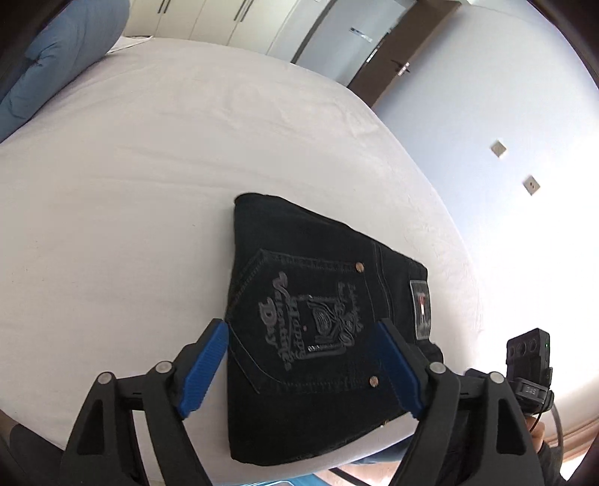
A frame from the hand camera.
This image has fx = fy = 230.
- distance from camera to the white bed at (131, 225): 190 mm.
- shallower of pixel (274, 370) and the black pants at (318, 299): Pixel (274, 370).
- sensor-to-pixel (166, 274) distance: 184 mm.
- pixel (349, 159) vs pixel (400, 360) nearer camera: Pixel (400, 360).
